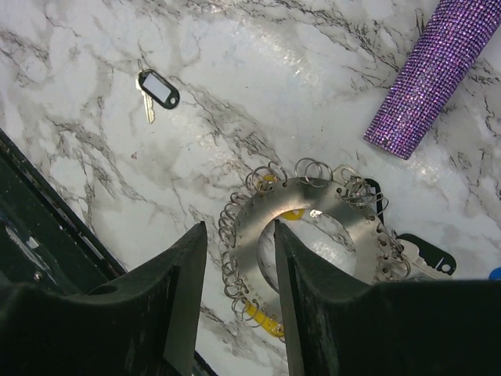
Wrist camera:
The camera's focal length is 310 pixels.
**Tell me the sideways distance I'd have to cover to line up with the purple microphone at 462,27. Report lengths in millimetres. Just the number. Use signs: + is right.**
137

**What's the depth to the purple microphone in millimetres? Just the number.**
188

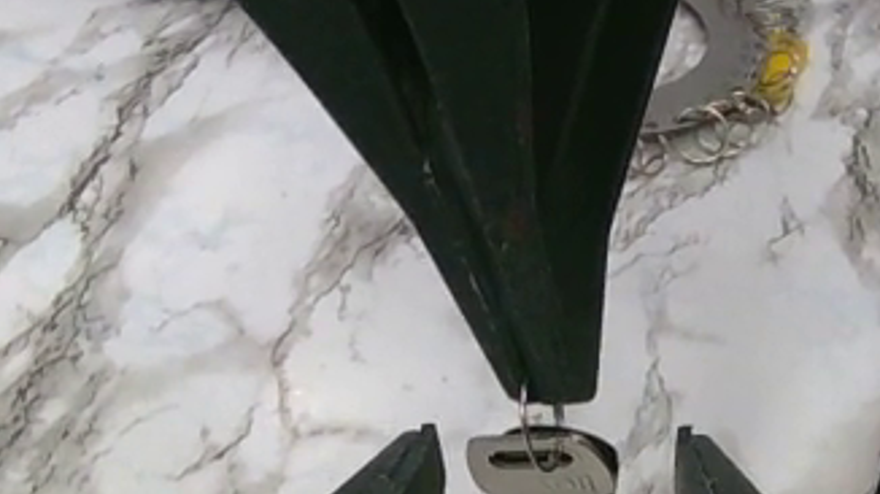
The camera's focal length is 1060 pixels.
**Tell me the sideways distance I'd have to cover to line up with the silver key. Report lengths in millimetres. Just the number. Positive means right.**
-2

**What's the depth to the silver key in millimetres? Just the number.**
178

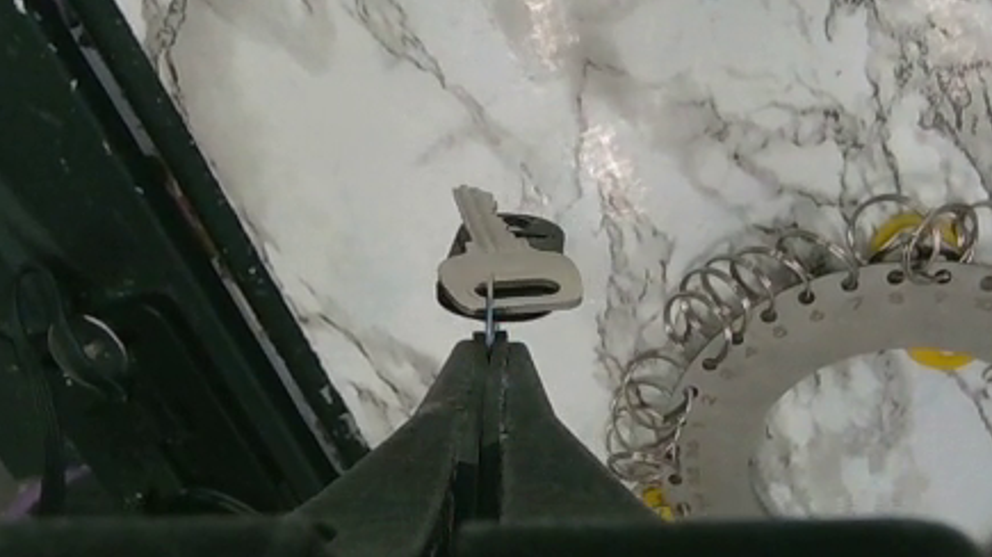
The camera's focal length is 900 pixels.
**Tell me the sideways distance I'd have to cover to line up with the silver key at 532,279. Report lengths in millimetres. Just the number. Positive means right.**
6

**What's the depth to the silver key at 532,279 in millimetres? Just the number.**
156

